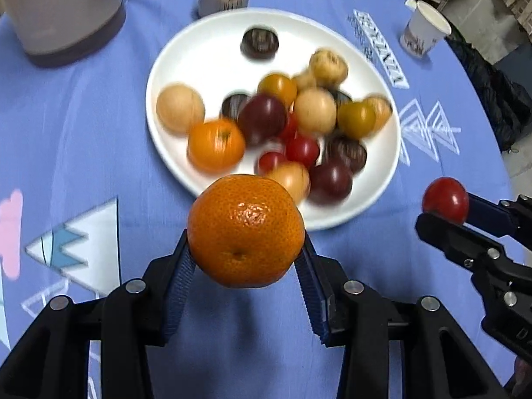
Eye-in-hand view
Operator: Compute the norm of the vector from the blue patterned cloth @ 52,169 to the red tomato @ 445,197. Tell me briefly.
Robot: The straight-line distance between the blue patterned cloth @ 52,169 and the red tomato @ 445,197 is 0.316 m.
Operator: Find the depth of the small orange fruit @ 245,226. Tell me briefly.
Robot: Along the camera's viewing axis, the small orange fruit @ 245,226 is 0.090 m out.
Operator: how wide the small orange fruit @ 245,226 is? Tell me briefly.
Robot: The small orange fruit @ 245,226 is roughly 0.045 m across.
